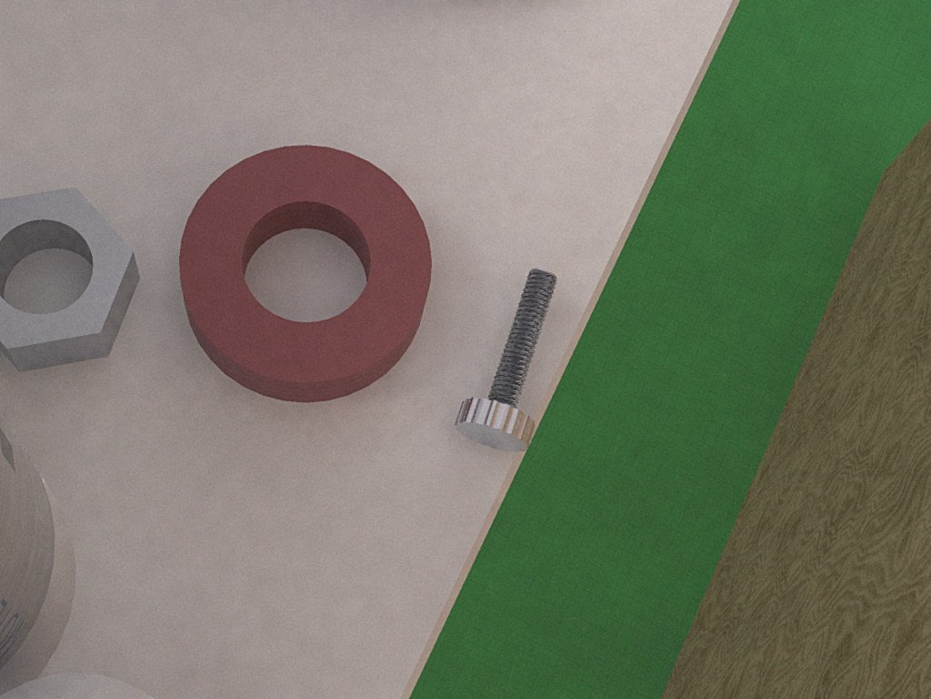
[request] camera to the bolt near (500, 406) distance pls
(Unit: metres) No need to be exact.
[reply] 0.41 m
[request] Find the distance between point (492, 158) and the camera. (Unit: metres) No need to be exact.
[reply] 0.45 m
[request] If I drew a straight line from the bolt near (500, 406) to the nut near (104, 294), how long would it be? (Unit: metres) No need to be exact.
[reply] 0.10 m
[request] Estimate the distance between the camera and the nut near (104, 294). (Unit: metres) No need to be exact.
[reply] 0.41 m
